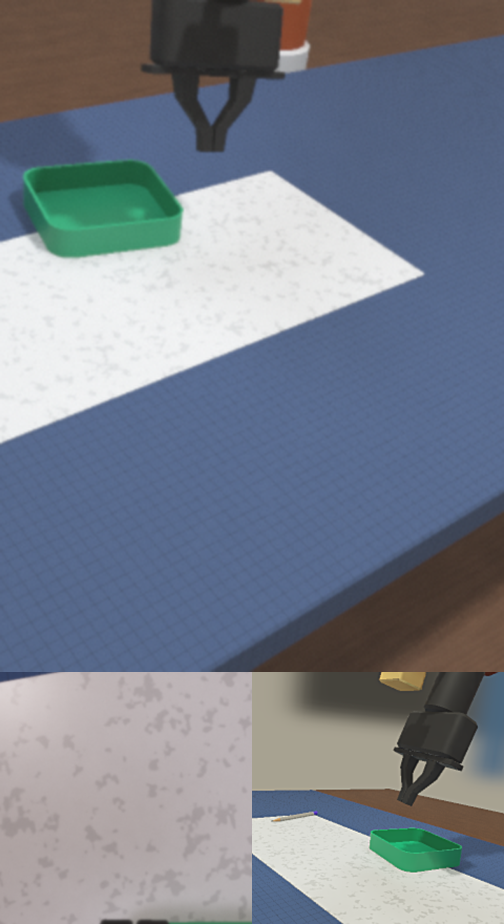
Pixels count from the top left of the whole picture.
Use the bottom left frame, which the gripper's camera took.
The distance between the lens and the spot at [65, 677] is 222 mm.
The estimated depth of the spot at [233, 744] from the camera is 226 mm.
From where the picture was taken, the spot at [36, 745] is about 219 mm away.
From the lens, the spot at [105, 855] is about 218 mm away.
The depth of the spot at [53, 743] is 220 mm.
The segment joining the spot at [233, 744] and the spot at [69, 880] has a length of 112 mm.
The camera sees the spot at [69, 880] at a depth of 216 mm.
Taking depth into account, the spot at [53, 743] and the spot at [23, 891] are 75 mm apart.
